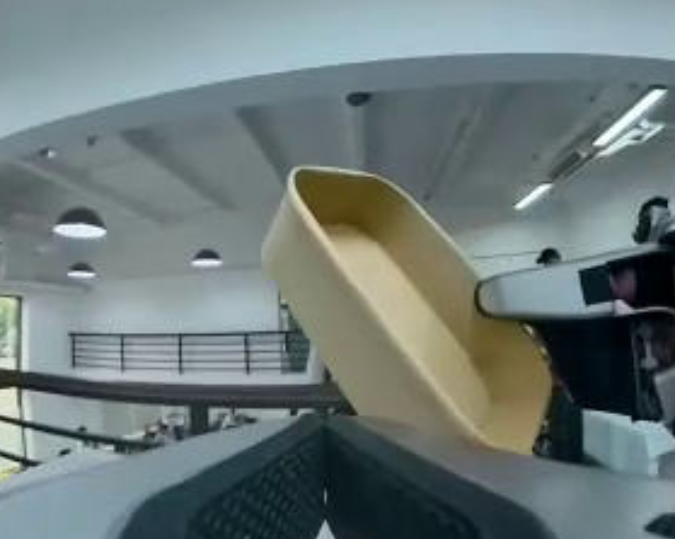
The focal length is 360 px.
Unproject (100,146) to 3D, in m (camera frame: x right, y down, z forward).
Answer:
(-2.766, -1.406, 3.601)

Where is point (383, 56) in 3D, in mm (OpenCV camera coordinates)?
(169, -745, 1149)

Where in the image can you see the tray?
[402,315]

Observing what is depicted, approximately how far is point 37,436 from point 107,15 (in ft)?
23.688

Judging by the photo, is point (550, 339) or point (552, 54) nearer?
point (550, 339)

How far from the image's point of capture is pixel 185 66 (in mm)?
1217

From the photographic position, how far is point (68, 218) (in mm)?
2784

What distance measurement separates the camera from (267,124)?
4.033m

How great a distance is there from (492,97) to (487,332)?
381.8 centimetres

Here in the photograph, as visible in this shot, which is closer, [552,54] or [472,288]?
[472,288]

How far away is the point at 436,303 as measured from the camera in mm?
243

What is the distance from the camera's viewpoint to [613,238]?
14.972 feet

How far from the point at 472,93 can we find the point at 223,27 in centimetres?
300.3

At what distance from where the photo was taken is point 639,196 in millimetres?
3938

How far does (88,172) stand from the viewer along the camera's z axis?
4161 mm

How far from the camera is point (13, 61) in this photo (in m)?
1.333

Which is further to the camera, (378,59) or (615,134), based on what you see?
(615,134)

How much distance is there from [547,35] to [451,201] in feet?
16.416
